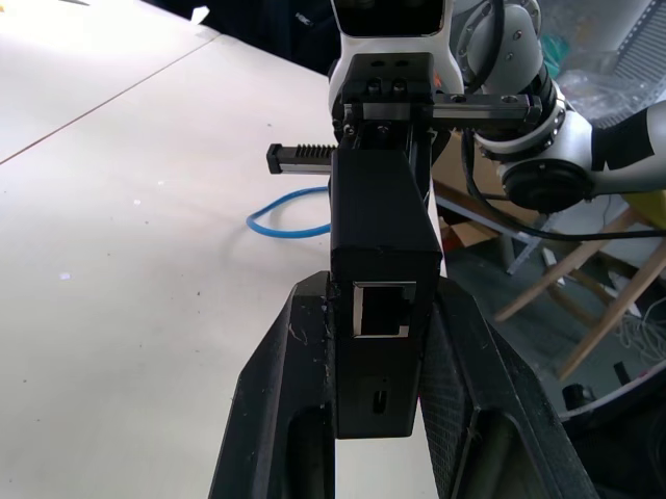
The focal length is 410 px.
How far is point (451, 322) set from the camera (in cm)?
7.3

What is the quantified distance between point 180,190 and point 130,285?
0.11 metres

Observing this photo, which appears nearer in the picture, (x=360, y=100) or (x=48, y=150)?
(x=360, y=100)

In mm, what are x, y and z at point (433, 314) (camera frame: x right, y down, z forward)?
(19, 12, 78)

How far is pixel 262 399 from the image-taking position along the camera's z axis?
0.06 m

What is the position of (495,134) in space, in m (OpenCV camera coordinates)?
(0.111, -0.081, 0.281)

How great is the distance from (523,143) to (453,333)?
0.829ft

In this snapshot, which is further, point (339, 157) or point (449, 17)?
point (449, 17)

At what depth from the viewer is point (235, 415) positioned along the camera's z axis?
2.39 inches

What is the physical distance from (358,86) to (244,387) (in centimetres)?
11.7

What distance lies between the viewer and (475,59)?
232 millimetres

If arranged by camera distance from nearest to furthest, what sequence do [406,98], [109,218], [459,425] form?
[459,425], [406,98], [109,218]

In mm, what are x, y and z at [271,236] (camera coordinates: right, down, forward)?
(-51, -12, 331)

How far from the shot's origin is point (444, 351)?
0.229 feet

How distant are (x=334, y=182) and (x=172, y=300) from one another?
0.625ft

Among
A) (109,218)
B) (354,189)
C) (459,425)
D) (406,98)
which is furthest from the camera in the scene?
(109,218)

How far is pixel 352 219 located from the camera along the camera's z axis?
8.1 centimetres

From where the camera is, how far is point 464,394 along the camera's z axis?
61 mm

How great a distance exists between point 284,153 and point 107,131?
25.2 cm

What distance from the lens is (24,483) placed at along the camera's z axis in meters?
0.16

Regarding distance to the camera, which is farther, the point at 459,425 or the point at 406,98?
the point at 406,98

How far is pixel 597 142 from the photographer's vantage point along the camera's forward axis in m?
0.29

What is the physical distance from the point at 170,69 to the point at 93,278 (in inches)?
13.42
